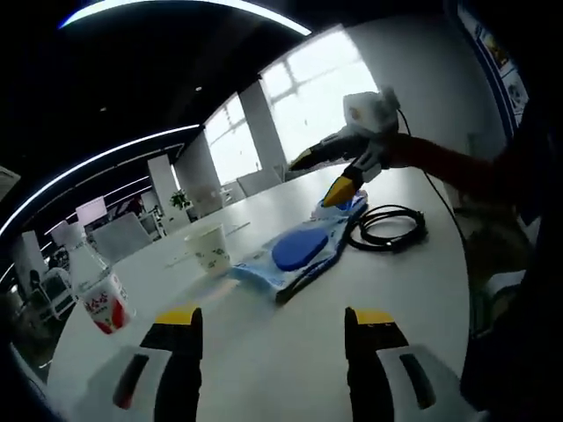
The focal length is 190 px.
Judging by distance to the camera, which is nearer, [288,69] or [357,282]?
[357,282]

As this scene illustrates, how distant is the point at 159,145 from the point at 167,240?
5.158 meters

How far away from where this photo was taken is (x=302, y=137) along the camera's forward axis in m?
2.684

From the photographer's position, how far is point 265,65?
2.312 metres

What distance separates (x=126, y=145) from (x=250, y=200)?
389.2 cm

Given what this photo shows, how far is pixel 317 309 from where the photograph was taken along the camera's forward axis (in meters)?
0.180

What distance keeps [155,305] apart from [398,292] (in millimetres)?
373

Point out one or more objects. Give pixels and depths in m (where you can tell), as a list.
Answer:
- coiled black cable (391, 227)
- paper cup (211, 249): 0.289 m
- water bottle (98, 290)
- small blue packet (349, 207)
- round white table (422, 281): 0.150 m

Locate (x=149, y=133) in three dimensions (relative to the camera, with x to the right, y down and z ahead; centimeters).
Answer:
(-292.3, -205.8, 314.0)

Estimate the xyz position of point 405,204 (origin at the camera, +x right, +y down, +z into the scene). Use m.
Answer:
(0.286, -0.043, 0.348)

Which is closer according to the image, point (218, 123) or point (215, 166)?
point (218, 123)

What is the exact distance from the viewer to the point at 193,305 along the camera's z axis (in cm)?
24.2

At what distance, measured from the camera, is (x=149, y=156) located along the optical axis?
177.05 inches

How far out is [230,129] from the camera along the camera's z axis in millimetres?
3686

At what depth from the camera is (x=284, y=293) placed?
20.5 centimetres

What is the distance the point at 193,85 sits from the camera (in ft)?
7.816

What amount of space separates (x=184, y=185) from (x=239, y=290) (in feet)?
22.049

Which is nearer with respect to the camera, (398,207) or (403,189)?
(398,207)
